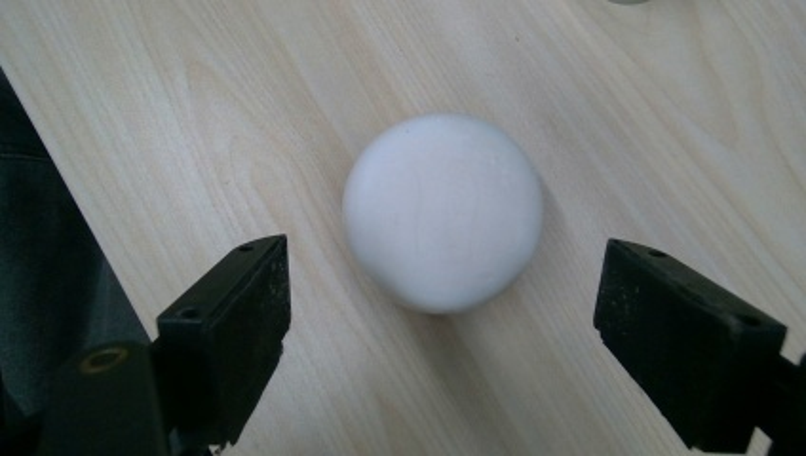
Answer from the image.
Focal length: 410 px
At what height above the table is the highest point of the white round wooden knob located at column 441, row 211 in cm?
3.6
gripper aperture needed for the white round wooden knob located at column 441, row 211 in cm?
6.1
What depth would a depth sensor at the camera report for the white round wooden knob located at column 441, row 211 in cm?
12.8
